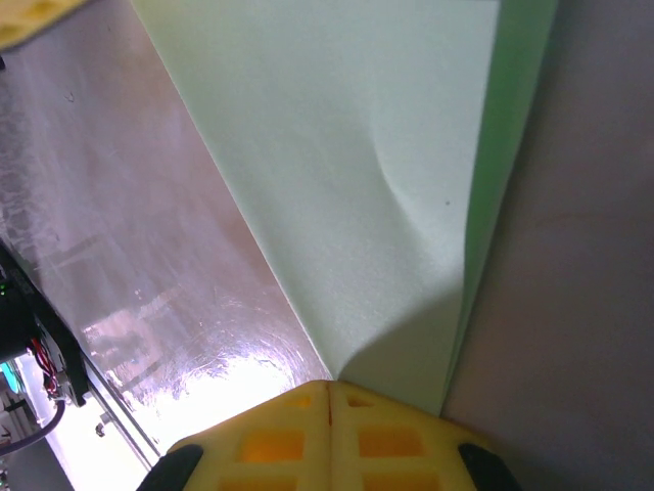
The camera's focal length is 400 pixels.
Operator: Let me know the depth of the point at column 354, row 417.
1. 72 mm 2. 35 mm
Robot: 1
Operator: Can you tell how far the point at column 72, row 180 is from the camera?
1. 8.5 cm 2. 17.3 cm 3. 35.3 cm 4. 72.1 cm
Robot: 2
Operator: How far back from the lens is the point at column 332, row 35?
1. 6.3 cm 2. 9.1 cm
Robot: 1
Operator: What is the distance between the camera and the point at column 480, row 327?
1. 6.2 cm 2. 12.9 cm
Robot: 1
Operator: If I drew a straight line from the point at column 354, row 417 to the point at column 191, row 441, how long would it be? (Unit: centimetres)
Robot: 2.8 cm
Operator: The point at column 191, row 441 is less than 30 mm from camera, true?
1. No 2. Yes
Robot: 1
